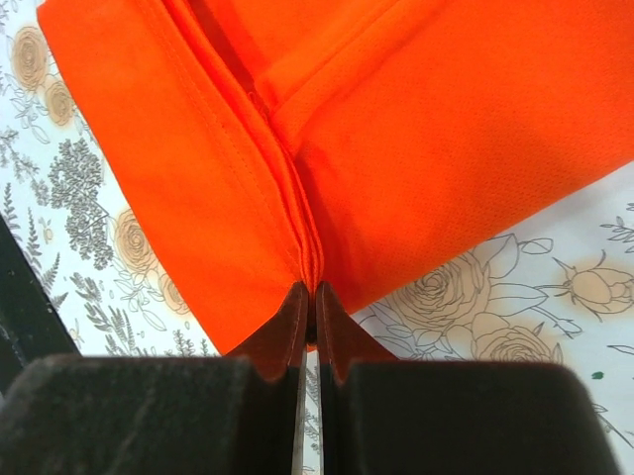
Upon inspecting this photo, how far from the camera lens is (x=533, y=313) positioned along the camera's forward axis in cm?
14.2

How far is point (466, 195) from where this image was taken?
0.14 m

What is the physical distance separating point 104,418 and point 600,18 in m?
0.16

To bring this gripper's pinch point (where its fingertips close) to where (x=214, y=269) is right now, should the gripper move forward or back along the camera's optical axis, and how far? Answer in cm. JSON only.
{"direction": "forward", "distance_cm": 3.0}

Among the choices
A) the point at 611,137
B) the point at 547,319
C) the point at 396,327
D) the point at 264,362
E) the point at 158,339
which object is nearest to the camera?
the point at 264,362

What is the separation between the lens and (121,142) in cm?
19.5

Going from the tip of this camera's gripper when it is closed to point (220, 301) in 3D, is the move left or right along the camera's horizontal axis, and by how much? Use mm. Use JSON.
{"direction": "left", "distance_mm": 44}

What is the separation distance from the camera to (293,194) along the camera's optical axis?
155mm

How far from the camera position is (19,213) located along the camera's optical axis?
28.5 centimetres

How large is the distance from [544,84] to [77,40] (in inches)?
8.48

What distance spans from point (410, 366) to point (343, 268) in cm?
12.4

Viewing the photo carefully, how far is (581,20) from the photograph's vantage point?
0.12 m

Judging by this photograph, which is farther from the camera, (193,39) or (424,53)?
(193,39)

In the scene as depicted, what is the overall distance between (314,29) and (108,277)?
19.6cm

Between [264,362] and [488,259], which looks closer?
[264,362]

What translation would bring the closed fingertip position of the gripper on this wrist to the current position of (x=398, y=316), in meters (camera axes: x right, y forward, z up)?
(0.036, 0.016, -0.012)

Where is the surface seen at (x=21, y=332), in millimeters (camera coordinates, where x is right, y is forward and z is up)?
(-237, 308, -73)

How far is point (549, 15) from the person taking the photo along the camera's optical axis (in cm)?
12.1

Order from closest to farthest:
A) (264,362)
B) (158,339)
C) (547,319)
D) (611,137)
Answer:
(264,362), (611,137), (547,319), (158,339)

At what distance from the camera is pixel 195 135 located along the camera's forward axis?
0.18m

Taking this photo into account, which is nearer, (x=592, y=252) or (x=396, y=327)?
(x=592, y=252)

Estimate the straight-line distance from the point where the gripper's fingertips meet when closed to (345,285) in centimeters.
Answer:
1.7

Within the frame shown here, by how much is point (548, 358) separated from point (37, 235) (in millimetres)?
322

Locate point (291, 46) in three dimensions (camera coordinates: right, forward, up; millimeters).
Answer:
(-11, 161, 81)

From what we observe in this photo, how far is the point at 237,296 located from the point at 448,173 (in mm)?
105

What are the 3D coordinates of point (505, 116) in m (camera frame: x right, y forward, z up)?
(0.063, 0.129, 0.042)

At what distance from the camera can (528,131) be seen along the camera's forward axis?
127mm
